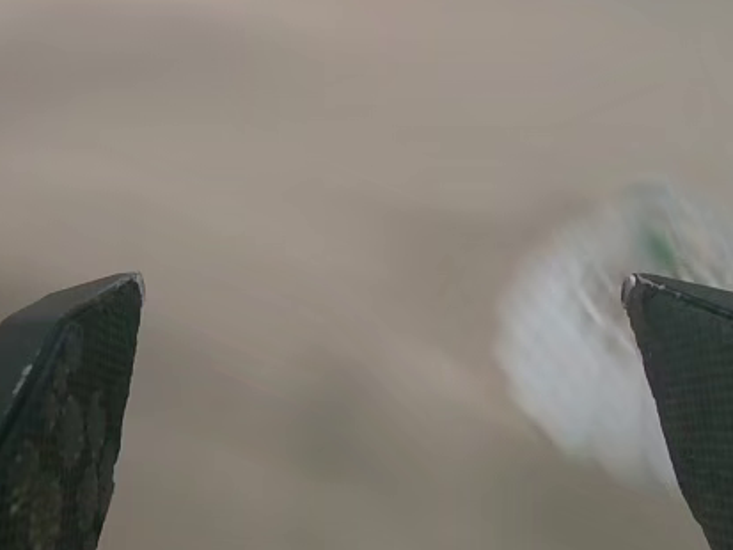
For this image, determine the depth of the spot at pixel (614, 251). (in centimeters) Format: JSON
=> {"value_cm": 21}
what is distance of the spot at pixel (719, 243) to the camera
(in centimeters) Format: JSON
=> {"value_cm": 21}
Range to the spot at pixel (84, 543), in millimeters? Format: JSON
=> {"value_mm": 75}
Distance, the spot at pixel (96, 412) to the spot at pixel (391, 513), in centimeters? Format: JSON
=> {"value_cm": 8}
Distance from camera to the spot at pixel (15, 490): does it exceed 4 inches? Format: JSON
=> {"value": false}
